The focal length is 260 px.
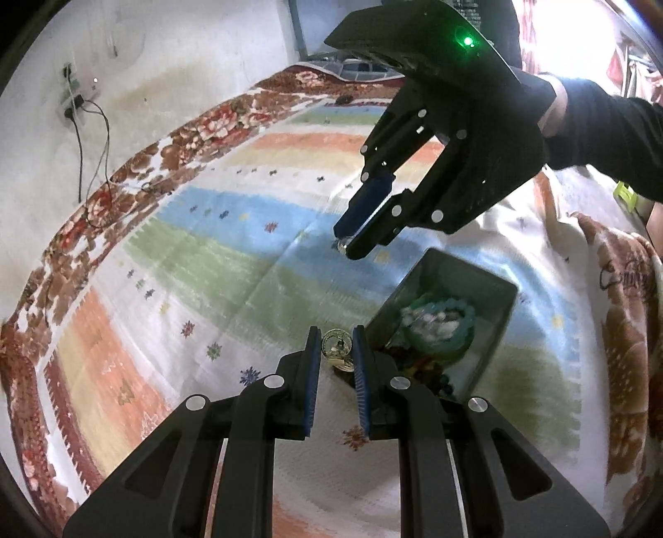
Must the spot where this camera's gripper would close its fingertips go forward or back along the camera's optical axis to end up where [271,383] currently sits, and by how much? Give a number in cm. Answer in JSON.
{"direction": "back", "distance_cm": 5.4}

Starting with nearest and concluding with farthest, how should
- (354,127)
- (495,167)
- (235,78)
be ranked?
(495,167) → (354,127) → (235,78)

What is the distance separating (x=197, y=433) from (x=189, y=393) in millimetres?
224

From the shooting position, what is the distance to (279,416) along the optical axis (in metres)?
0.067

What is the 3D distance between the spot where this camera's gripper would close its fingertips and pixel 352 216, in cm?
9.0

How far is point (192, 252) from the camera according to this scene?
36.4 centimetres

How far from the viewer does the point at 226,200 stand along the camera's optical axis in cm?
44.5

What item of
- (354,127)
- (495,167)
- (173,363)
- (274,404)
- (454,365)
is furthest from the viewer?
(354,127)

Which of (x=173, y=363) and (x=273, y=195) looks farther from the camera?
(x=273, y=195)

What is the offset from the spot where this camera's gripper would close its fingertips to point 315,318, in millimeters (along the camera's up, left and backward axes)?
(-12, 21, -134)

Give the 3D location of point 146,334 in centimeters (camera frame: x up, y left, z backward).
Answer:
(-8.4, 26.2, -27.2)

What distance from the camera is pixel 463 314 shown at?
22.3 centimetres

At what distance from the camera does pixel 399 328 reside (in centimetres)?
22.2

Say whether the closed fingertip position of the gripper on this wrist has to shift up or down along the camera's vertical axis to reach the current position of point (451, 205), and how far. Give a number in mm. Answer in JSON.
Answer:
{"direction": "up", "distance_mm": 70}

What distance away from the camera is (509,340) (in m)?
0.201

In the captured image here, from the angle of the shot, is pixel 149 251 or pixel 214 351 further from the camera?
pixel 149 251

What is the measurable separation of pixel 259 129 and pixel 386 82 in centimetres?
65.7

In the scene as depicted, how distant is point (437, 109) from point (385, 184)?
0.064 metres

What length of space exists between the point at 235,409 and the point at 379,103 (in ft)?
3.176

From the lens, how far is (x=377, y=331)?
0.197 metres

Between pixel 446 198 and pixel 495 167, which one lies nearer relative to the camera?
pixel 495 167

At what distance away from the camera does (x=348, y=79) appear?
3.368 feet

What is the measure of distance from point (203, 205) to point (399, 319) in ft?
1.451

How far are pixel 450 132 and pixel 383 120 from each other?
63mm

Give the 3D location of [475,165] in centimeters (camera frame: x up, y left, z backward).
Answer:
(5.5, -7.2, -10.8)

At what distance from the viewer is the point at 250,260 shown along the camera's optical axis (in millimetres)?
331

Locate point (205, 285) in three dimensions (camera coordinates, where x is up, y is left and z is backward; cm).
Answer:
(-1.7, 17.7, -31.3)
